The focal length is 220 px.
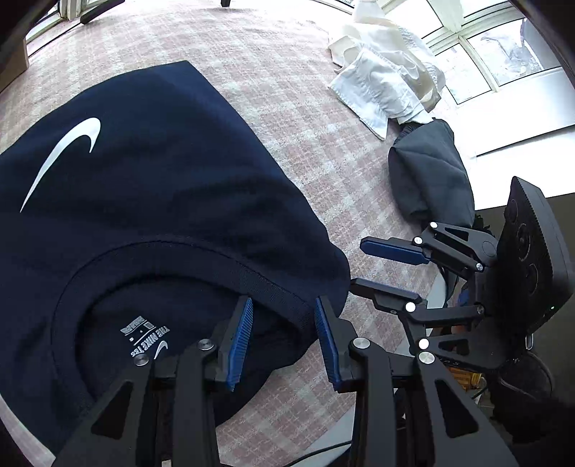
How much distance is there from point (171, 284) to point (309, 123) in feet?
0.605

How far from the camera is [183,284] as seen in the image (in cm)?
11.2

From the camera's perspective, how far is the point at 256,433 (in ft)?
0.456

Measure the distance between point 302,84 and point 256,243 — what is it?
19.3cm

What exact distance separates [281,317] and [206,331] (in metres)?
0.045

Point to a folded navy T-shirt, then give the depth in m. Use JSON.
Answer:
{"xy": [151, 201], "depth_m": 0.102}

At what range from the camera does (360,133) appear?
0.233 m

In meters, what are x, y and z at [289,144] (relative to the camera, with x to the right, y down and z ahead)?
(0.004, -0.086, 0.178)

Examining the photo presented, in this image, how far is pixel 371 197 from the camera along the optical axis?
0.222 metres

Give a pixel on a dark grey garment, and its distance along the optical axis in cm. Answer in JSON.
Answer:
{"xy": [431, 172], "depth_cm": 21.3}

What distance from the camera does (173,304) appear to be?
0.107 m

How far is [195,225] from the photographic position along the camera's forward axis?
11.4 cm

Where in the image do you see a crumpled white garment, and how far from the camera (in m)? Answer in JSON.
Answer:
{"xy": [388, 83], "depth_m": 0.242}

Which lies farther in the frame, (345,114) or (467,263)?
(345,114)

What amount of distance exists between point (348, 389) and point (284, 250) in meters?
0.088

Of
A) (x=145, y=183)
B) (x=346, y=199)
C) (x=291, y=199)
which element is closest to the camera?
(x=145, y=183)

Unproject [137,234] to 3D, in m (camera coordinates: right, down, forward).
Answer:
(-0.080, -0.006, 0.101)

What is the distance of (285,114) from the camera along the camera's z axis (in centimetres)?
18.1

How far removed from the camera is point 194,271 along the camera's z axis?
0.366 ft
